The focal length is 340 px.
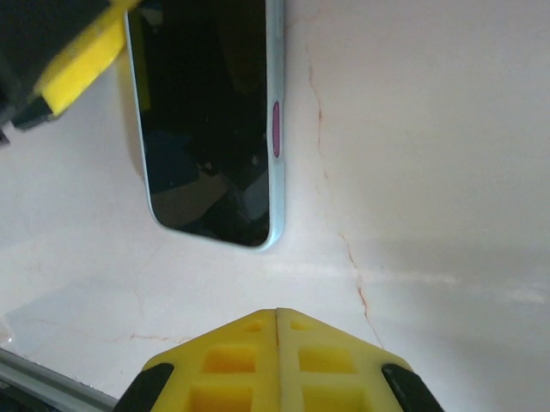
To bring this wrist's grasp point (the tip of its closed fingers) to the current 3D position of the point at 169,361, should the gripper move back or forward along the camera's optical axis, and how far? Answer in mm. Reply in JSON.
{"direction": "back", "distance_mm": 29}

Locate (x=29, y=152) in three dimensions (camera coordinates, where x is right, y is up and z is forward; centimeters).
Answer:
(-17.0, 3.8, 23.4)

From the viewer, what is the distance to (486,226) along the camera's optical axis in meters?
0.109

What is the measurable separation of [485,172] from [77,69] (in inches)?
6.49

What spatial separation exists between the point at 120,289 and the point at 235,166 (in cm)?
13.9

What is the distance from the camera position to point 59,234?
0.243 metres

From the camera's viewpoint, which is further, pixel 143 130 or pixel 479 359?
pixel 143 130

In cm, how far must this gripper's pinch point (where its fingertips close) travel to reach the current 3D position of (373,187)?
6.2

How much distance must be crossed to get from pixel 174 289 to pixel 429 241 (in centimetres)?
14.1

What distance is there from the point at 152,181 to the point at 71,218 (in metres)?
0.103

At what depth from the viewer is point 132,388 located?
0.190 feet

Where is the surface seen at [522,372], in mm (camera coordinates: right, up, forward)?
(86, -58, 115)

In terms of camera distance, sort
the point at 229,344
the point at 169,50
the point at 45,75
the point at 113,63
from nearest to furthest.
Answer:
the point at 229,344, the point at 45,75, the point at 169,50, the point at 113,63

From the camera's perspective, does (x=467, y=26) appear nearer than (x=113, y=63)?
Yes

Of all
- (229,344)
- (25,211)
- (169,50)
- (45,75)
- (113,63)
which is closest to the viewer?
(229,344)

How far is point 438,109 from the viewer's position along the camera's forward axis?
0.354 feet

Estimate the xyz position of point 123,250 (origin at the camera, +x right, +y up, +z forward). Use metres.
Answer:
(-0.094, -0.028, 0.210)

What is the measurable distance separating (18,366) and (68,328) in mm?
137

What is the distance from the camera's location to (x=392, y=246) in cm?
12.6

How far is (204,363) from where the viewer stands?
0.068 meters

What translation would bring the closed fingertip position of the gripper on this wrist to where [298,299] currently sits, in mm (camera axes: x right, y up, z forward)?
(10, -9, 60)

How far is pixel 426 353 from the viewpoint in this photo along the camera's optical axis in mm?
130

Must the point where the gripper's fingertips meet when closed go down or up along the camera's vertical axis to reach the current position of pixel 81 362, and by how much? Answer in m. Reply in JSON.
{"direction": "down", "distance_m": 0.097}

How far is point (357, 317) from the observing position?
14.1cm

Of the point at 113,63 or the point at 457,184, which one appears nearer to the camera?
the point at 457,184

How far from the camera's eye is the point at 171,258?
0.190 metres

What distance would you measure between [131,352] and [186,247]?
112 millimetres
